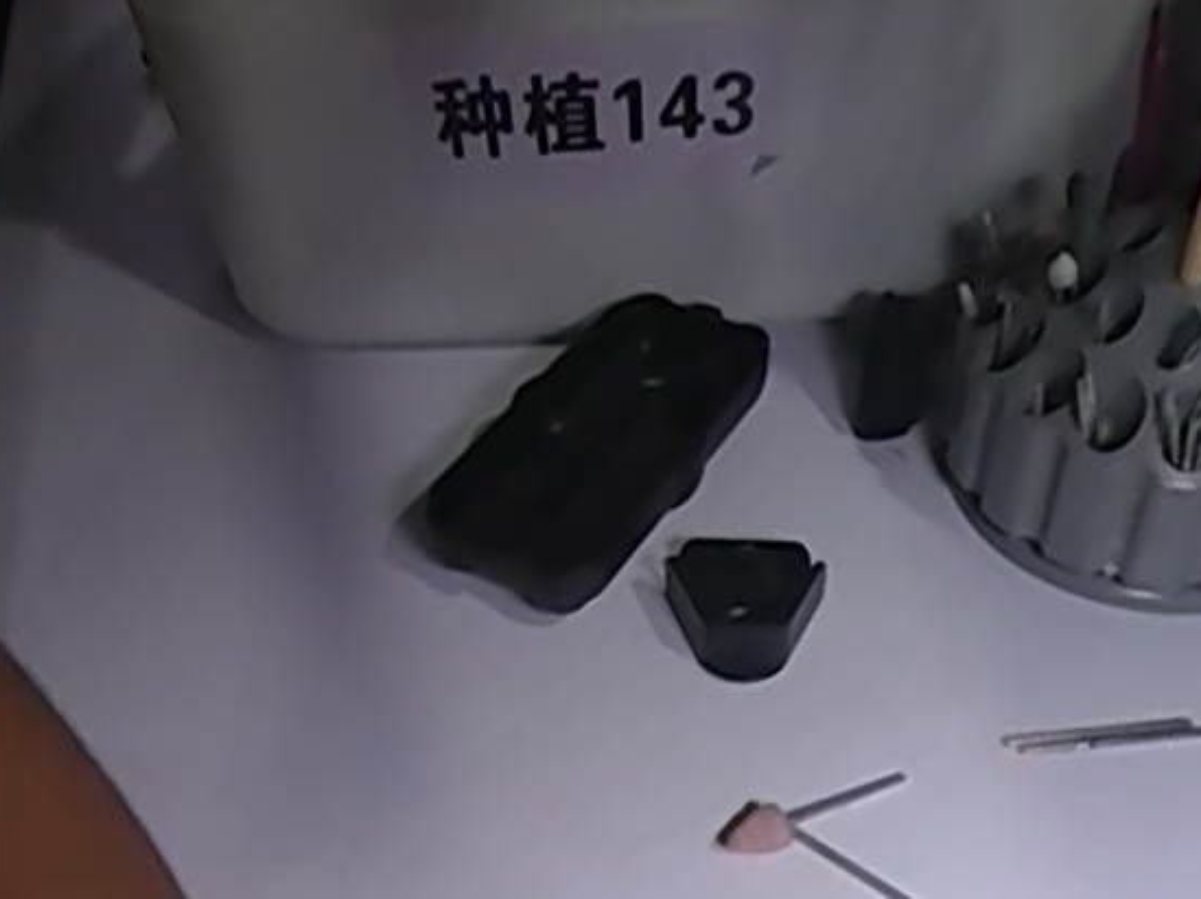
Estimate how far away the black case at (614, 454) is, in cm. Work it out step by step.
Edge pixels: (721, 313), (476, 576)
True size ≈ 10.0 cm
Apparent size = √((721 - 476)² + (576 - 313)²) = 359 px
Focal length ≈ 1410 px
Distance = focal length × true size / apparent size = 1410 × 10.0 / 359 = 39.3 cm
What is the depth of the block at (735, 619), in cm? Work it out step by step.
Edge pixels: (665, 597), (823, 597)
True size ≈ 3.9 cm
Apparent size = 823 - 665 = 158 px
Distance = focal length × true size / apparent size = 1410 × 3.9 / 158 = 34.8 cm
